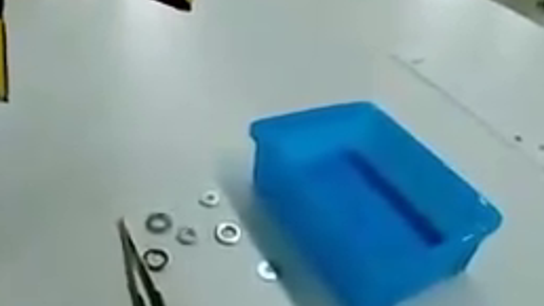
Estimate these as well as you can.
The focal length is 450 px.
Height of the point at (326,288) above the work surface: 0 centimeters
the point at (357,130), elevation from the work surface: 3 centimeters
